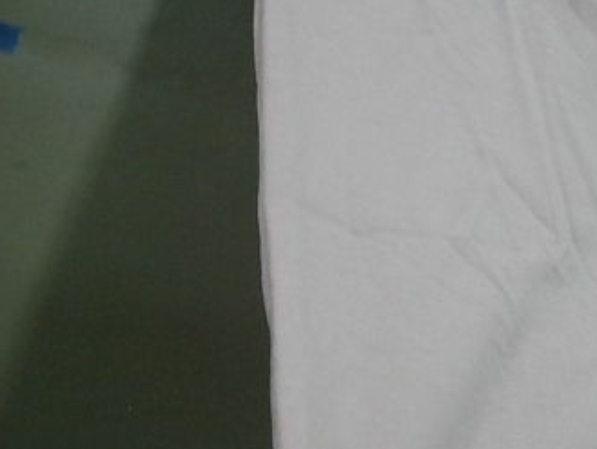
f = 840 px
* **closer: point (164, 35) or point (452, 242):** point (452, 242)
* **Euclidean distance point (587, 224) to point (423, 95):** 0.072m
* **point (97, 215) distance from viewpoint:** 0.313m
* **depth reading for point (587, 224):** 0.290m
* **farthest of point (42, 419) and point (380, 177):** point (42, 419)
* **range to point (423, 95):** 0.272m
